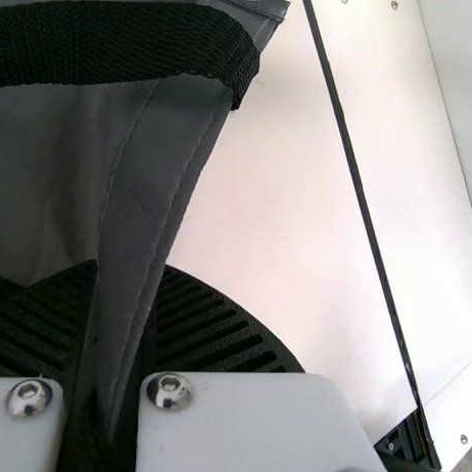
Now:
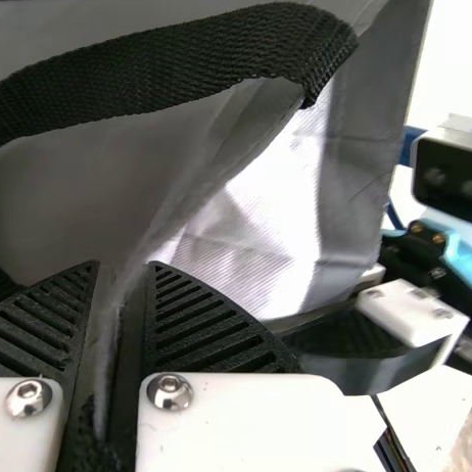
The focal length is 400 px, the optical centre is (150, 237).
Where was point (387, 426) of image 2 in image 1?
[417, 407]
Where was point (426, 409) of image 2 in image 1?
[460, 398]
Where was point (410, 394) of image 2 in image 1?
[446, 381]
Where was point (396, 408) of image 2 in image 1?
[430, 391]
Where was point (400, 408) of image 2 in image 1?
[434, 392]
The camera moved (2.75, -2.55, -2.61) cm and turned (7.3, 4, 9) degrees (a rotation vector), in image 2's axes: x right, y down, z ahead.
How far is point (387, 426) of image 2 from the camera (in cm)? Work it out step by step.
Match in image 1: (417, 407)
Lens distortion: small
Without the rotation = (417, 407) rotated by (-7.3, -4, -9) degrees = (419, 417)
Disparity in x = 419 - 387 = 32 px
Pixels from centre = 419 - 150 = 269 px
Depth = (focal length · move right - pixels from centre · move ahead) / disparity = (400 · 2.75 - 269 · (-2.61)) / 32 = (1100 - (-702.09)) / 32 = 1802.09 / 32 = 56.3 cm
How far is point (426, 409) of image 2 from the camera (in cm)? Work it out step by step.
Match in image 1: (460, 398)
Lens distortion: small
Without the rotation = (460, 398) rotated by (-7.3, -4, -9) degrees = (457, 400)
Disparity in x = 457 - 426 = 31 px
Pixels from centre = 457 - 150 = 307 px
Depth = (focal length · move right - pixels from centre · move ahead) / disparity = (400 · 2.75 - 307 · (-2.61)) / 31 = (1100 - (-801.27)) / 31 = 1901.27 / 31 = 61.3 cm
